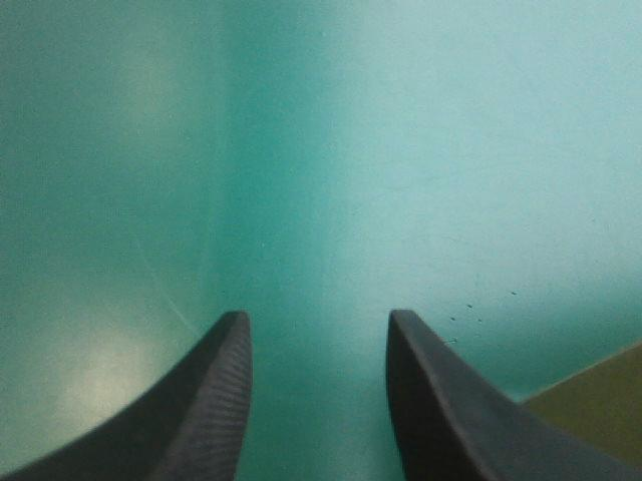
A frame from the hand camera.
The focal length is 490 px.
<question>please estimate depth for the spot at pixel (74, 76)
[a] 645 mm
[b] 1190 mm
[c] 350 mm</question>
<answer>[c]</answer>
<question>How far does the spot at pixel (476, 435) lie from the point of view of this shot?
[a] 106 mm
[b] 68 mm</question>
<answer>[b]</answer>
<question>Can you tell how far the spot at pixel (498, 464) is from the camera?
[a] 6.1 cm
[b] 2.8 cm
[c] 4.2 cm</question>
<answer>[a]</answer>
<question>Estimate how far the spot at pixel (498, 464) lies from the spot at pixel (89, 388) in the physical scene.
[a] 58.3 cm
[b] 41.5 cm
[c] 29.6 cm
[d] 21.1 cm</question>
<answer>[c]</answer>
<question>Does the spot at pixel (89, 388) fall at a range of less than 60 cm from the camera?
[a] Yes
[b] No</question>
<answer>[a]</answer>
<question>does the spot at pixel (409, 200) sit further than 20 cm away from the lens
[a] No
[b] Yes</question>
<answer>[b]</answer>
